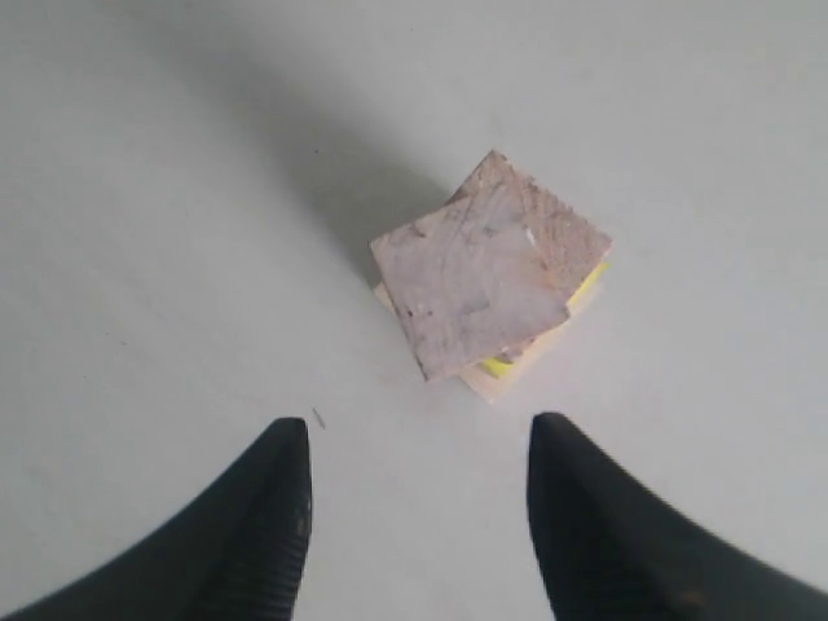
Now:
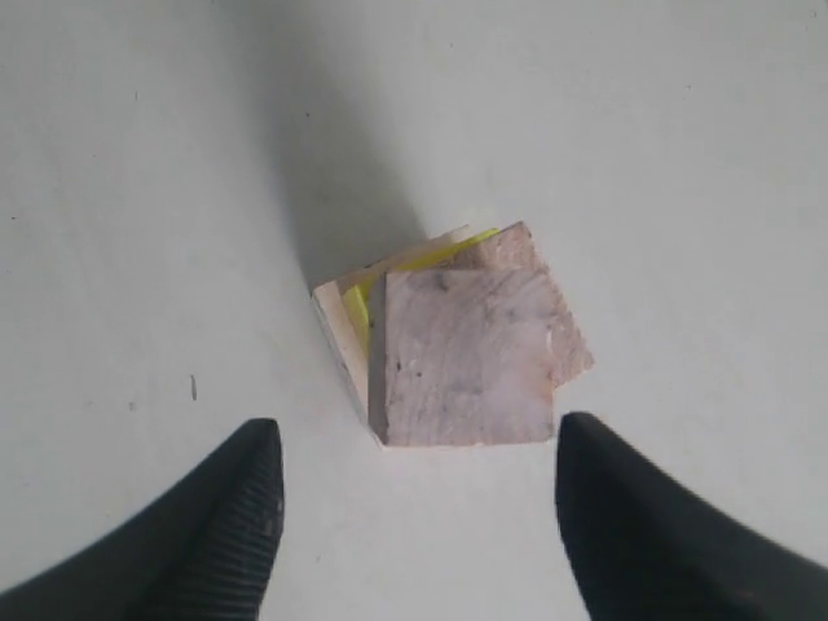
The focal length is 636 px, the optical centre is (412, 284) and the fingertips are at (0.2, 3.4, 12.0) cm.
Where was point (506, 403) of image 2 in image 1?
[514, 304]
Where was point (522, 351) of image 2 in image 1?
[511, 256]
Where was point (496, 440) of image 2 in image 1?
[518, 339]
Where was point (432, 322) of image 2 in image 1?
[423, 266]
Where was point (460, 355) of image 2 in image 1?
[458, 282]
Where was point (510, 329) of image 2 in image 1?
[493, 242]
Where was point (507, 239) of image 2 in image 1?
[486, 170]
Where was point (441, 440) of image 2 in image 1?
[471, 358]
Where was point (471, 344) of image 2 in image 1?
[464, 270]
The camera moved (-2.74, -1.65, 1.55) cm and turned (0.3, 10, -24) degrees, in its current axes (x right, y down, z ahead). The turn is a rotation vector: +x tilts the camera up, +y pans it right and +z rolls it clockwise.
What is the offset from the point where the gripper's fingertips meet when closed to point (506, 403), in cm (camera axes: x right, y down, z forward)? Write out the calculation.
Match in image 1: (514, 304)
Lens distortion: small
Corrected for the turn = (514, 304) rotated by (-0.3, -10, 24) degrees = (388, 324)
Disparity in x = 388 - 506 = -118 px
Pixels from centre = 388 - 412 = -24 px
Depth = (focal length * move right - pixels from centre * move ahead) / disparity = (636 * (-2.74) - (-24) * 1.55) / (-118) = (-1742.64 - (-37.2)) / (-118) = -1705.44 / (-118) = 14.5 cm
Right of the camera = (x - centre x) * depth / focal length = (506 - 412) * 14.5 / 636 = 2.1 cm
Down from the camera = (y - centre y) * depth / focal length = (403 - 284) * 14.5 / 636 = 2.7 cm
Offset = (right, down, depth) - fingertips = (2.1, 2.7, 14.5) - (0.2, 3.4, 12.0) = (1.9, -0.7, 2.5) cm
Would the fingertips close on that exact spot? no
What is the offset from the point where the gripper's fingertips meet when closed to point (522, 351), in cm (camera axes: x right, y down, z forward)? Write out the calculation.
Match in image 1: (511, 256)
Lens distortion: small
Corrected for the turn = (511, 256) rotated by (-0.3, -10, 24) degrees = (404, 279)
Disparity in x = 404 - 522 = -118 px
Pixels from centre = 404 - 412 = -8 px
Depth = (focal length * move right - pixels from centre * move ahead) / disparity = (636 * (-2.74) - (-8) * 1.55) / (-118) = (-1742.64 - (-12.4)) / (-118) = -1730.24 / (-118) = 14.7 cm
Right of the camera = (x - centre x) * depth / focal length = (522 - 412) * 14.7 / 636 = 2.5 cm
Down from the camera = (y - centre y) * depth / focal length = (351 - 284) * 14.7 / 636 = 1.5 cm
Offset = (right, down, depth) - fingertips = (2.5, 1.5, 14.7) - (0.2, 3.4, 12.0) = (2.3, -1.9, 2.7) cm
Would the fingertips close on that exact spot? no
